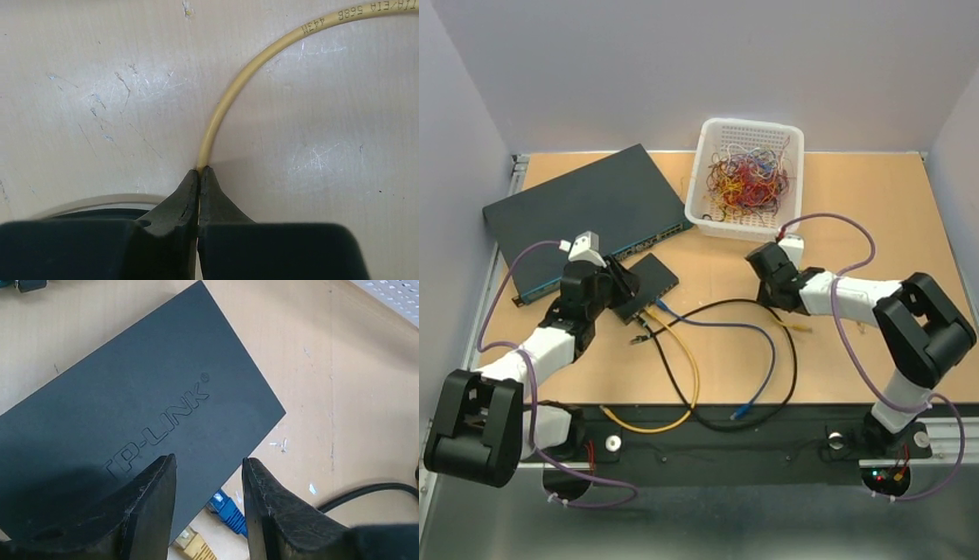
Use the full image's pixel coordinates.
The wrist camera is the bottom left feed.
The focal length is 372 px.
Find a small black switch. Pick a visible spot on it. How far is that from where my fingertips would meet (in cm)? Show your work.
Where the fingertips would meet: pixel (208, 463), depth ~ 14.9 cm
Small black switch: pixel (117, 409), depth ~ 17.9 cm
Ahead = object depth - fingertip depth = 17.9 - 14.9 = 3.0 cm
Right of the fingertips ~ -4.5 cm
Down from the fingertips ~ -2.3 cm
Distance = sqrt(ahead**2 + right**2 + down**2) = sqrt(3.0**2 + (-4.5)**2 + (-2.3)**2) = 5.9 cm
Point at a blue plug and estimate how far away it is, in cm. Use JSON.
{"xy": [226, 513], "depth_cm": 22.3}
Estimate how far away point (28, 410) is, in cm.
15.6
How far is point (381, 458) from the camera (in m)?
0.337
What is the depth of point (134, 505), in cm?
9.4
